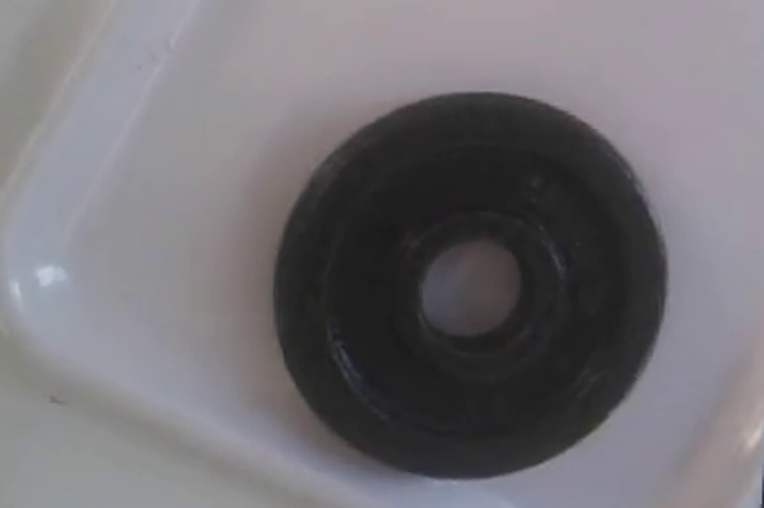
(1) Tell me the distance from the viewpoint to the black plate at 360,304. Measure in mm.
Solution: Measured from the camera, the black plate at 360,304 is 231mm away.
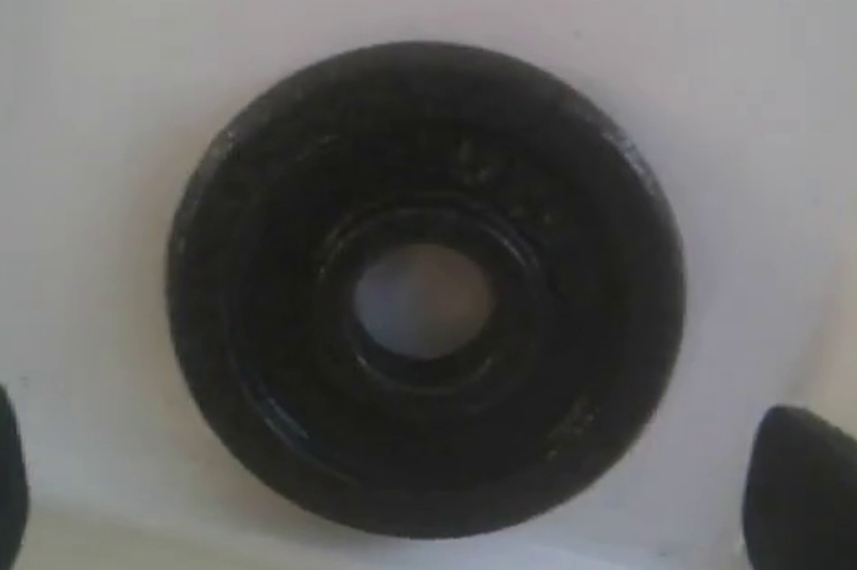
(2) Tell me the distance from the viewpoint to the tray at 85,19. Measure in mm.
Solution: Measured from the camera, the tray at 85,19 is 168mm away.
